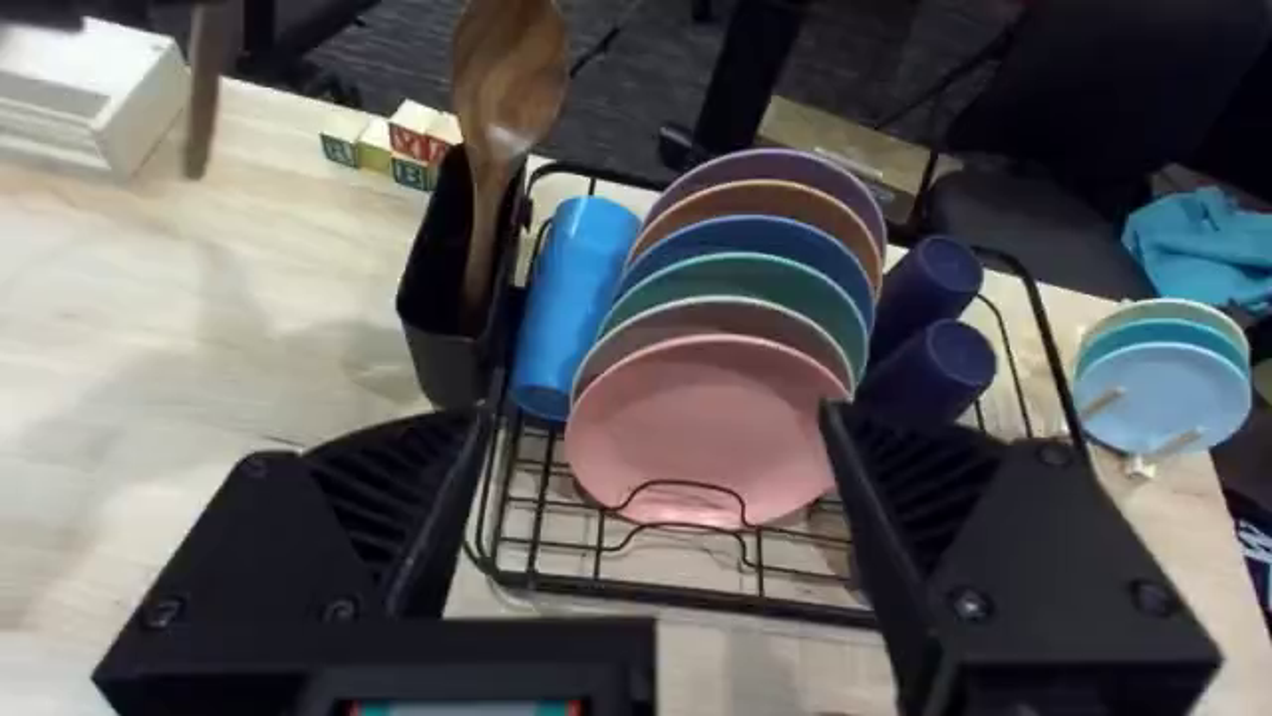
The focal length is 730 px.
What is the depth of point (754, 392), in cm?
43.5
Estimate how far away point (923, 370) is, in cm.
47.7
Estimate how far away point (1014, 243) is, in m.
1.400
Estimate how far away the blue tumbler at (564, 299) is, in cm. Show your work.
True size ≈ 16.2 cm
Endpoints: (524, 410), (603, 197)
Apparent size = √((603 - 524)² + (410 - 197)²) = 227 px
Depth = focal length × true size / apparent size = 730 × 16.2 / 227 = 52.1 cm
